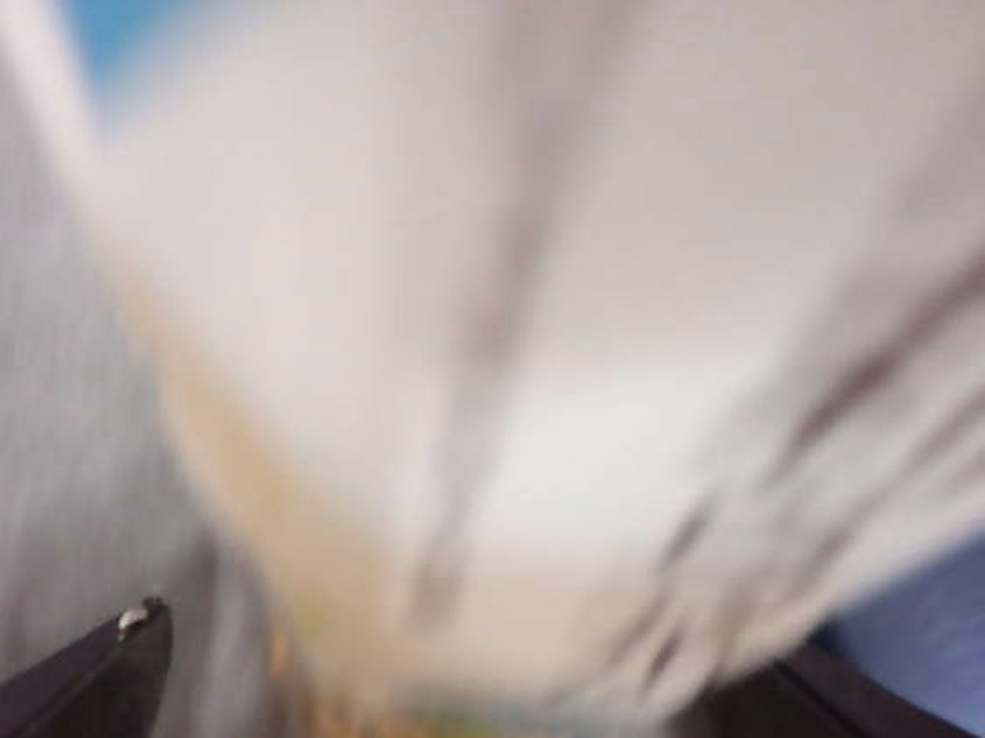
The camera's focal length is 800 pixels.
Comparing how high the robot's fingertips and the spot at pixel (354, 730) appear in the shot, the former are higher.
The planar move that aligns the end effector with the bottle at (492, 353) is 0.2 cm right and 5.8 cm up.
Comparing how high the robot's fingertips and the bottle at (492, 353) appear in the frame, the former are lower.
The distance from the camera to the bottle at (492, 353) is 4.7 cm.
